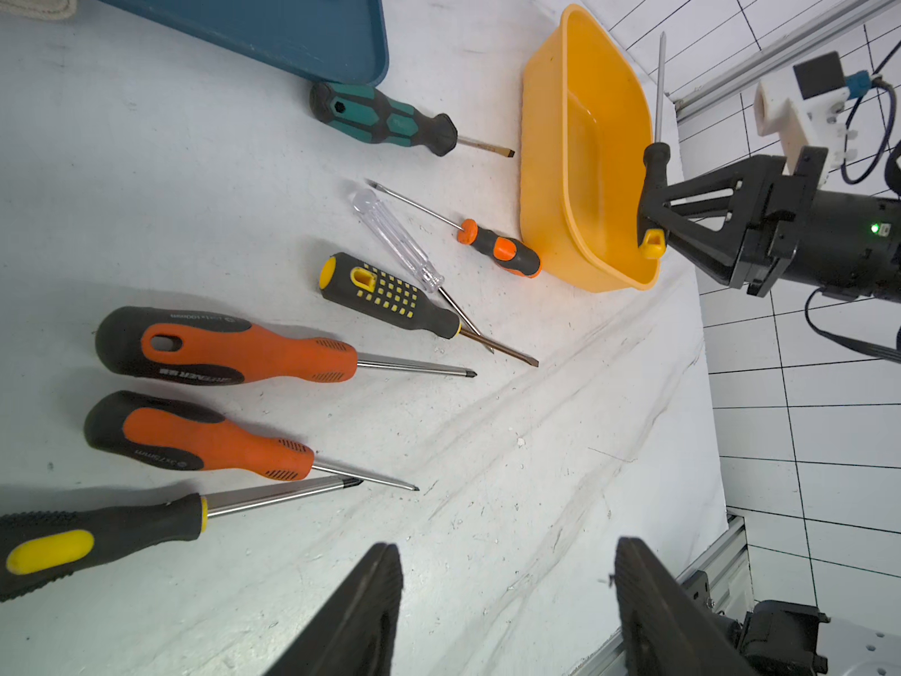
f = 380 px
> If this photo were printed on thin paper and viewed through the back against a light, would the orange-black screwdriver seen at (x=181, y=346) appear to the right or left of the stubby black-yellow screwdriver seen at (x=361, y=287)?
right
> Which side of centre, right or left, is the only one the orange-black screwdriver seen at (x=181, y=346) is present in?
left
